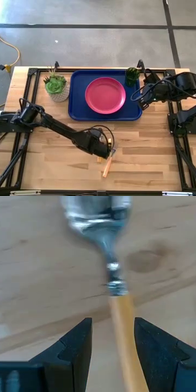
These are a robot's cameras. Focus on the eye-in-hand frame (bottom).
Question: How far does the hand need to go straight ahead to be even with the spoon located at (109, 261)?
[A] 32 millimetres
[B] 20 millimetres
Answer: A

